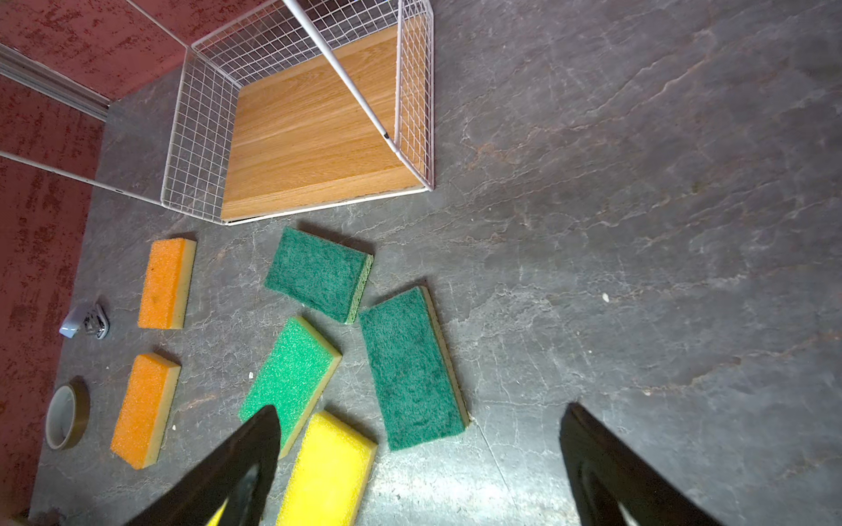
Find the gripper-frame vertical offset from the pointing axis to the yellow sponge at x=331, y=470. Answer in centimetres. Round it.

Go 19cm down.

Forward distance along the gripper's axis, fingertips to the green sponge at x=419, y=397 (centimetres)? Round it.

Looks like 11cm.

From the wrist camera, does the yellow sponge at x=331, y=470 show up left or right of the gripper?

Left, judging by the image.

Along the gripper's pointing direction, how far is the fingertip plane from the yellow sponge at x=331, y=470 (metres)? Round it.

Looks like 0.09m.

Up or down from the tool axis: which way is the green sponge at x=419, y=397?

You'd move down.

